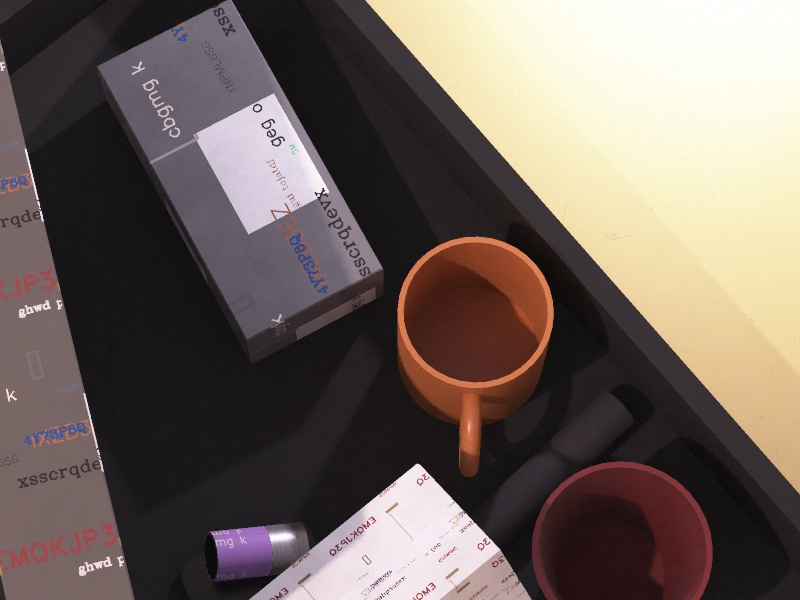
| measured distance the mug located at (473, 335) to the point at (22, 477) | 0.36 m |
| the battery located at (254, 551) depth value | 1.40 m |
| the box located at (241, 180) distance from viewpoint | 1.44 m |
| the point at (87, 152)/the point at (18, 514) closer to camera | The point at (18, 514) |
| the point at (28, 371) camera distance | 1.21 m |
